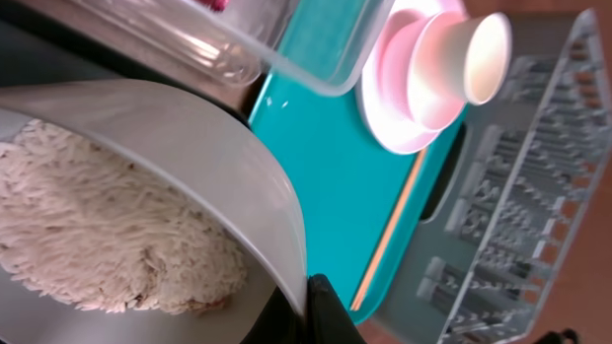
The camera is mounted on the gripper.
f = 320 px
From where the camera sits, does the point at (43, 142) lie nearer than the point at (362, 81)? Yes.
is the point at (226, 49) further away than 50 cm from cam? No.
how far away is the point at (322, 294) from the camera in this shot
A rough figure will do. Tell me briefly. Roughly 8 cm from the viewpoint.
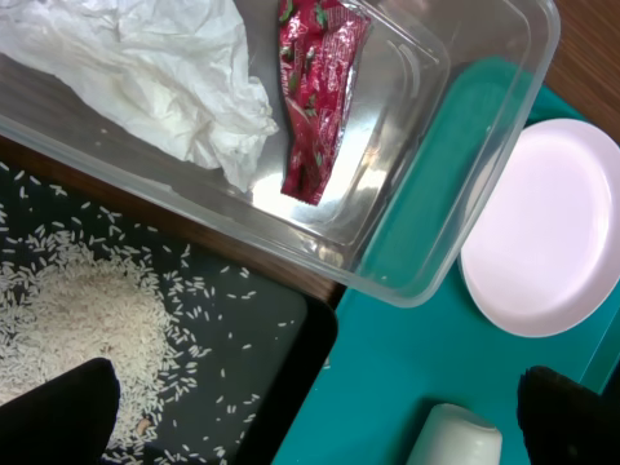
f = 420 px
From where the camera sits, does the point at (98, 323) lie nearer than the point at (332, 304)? Yes.
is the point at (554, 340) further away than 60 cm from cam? No.
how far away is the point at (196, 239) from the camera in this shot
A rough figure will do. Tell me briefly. Roughly 29 cm from the viewpoint.
